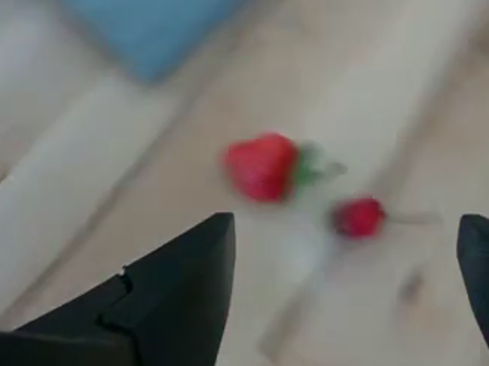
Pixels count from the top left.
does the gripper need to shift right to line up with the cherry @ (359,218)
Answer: yes
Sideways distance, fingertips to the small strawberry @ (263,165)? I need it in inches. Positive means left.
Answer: 1.1
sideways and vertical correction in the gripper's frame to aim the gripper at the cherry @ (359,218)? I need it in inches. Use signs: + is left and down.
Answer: -0.6, 2.1
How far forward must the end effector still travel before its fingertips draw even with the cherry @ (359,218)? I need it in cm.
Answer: 10.5
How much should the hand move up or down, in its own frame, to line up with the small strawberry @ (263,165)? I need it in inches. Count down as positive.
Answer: 0.9
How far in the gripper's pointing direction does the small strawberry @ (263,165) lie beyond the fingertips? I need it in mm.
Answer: 100
